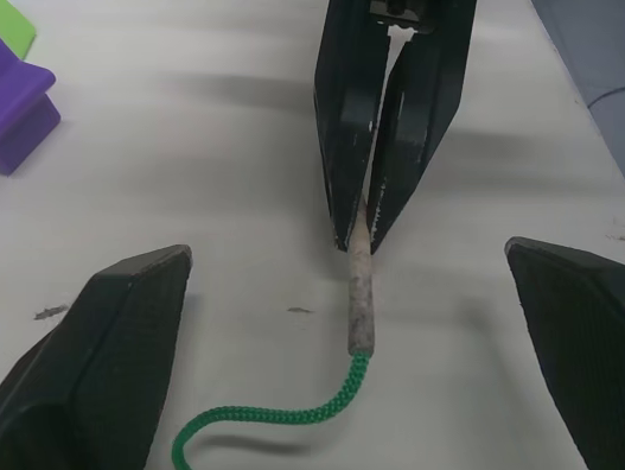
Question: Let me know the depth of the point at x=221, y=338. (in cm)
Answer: about 11.1 cm

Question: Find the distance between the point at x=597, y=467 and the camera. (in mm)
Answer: about 74 mm

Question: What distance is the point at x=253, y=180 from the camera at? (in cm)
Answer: about 14.2 cm

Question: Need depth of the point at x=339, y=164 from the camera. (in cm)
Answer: about 10.5 cm

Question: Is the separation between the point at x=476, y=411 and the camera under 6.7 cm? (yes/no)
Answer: no

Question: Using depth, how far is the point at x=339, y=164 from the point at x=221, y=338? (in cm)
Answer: about 4.9 cm

